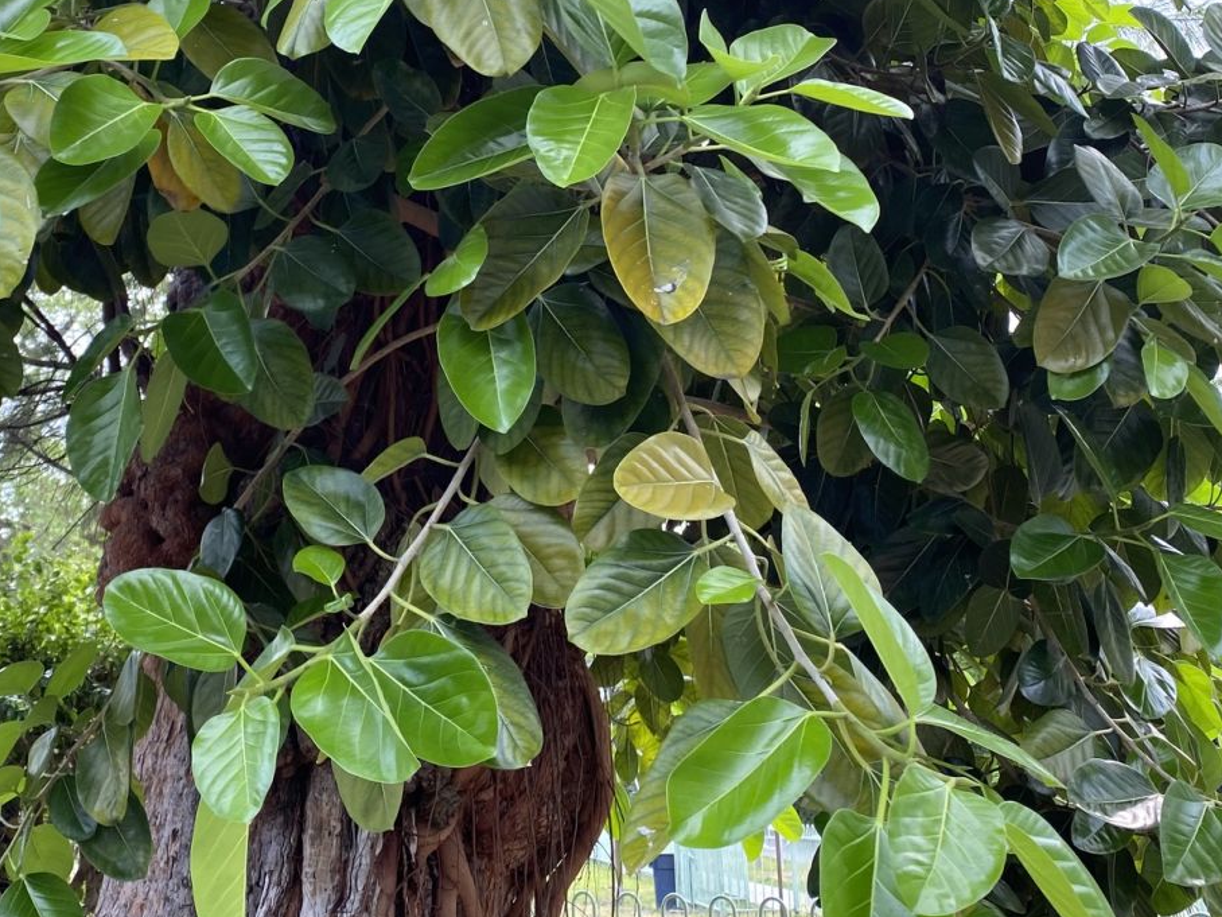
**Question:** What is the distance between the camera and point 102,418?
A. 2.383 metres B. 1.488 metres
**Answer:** A. 2.383 metres

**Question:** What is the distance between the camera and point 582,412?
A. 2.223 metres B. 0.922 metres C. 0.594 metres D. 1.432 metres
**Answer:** A. 2.223 metres

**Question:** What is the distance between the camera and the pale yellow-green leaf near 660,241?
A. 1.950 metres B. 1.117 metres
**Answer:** A. 1.950 metres

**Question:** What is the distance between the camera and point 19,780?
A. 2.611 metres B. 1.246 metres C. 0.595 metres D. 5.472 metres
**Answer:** A. 2.611 metres

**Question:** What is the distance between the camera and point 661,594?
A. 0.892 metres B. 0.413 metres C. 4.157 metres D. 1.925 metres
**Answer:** D. 1.925 metres

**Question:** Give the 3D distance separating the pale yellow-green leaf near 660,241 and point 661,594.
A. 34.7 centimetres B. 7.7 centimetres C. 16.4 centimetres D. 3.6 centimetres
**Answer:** A. 34.7 centimetres

